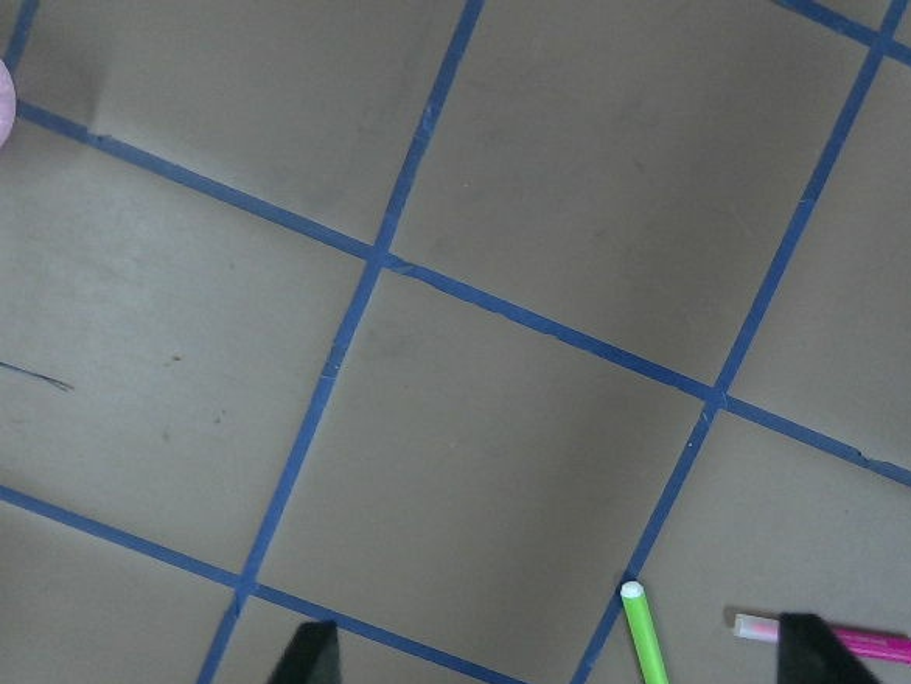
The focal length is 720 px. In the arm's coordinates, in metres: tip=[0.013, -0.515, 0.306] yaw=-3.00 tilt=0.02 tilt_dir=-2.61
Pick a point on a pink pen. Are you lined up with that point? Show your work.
Pink pen: pixel (896, 649)
Spot straight below the gripper: (510, 412)
Error right in the image ≈ 0.264 m
Error up in the image ≈ -0.173 m
Image right, in the arm's axes = (cos(yaw), sin(yaw)) = (cos(-3.00), sin(-3.00)) = (-0.990, -0.141)
Image up, in the arm's axes = (-sin(yaw), cos(yaw)) = (0.141, -0.990)
Move = error right * image right + error up * image up = 0.264 * (-0.990, -0.141) + (-0.173) * (0.141, -0.990) = (-0.286, 0.134) m
Target = tip + move = (0.013, -0.515) + (-0.286, 0.134) = (-0.273, -0.381) m
Length of the move = sqrt((-0.286)^2 + 0.134^2) = 0.316 m
Lined up (within 0.02 m)? 0.316 >= 0.02, so no
